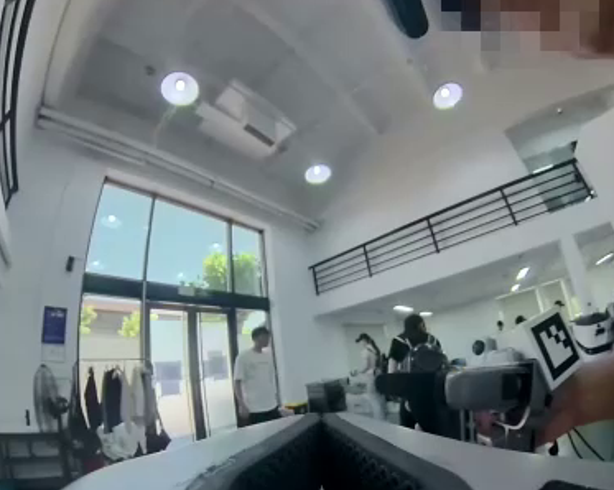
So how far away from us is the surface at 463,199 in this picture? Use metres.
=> The surface at 463,199 sits about 4.64 m away.
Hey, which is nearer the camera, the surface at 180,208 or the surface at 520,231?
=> The surface at 520,231, I think.
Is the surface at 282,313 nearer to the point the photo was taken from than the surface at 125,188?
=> No.
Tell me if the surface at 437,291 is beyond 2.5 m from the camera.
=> Yes.
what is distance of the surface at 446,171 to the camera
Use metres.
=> 5.03 m or so.
